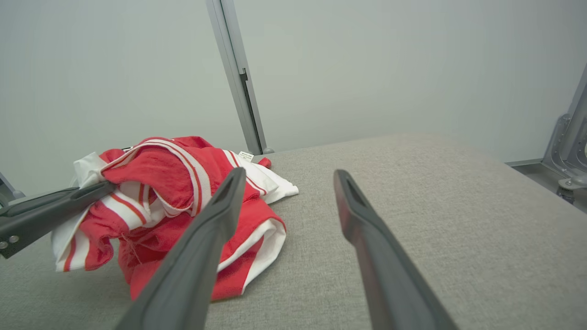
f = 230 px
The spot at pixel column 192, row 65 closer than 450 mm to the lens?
nope
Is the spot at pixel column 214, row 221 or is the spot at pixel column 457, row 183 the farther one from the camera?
spot at pixel column 457, row 183
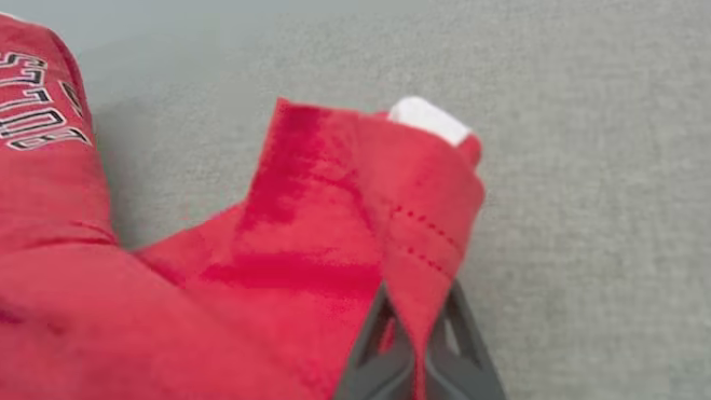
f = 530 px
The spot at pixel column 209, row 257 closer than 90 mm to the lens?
nope
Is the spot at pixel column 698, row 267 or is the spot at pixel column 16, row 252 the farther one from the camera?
spot at pixel column 16, row 252
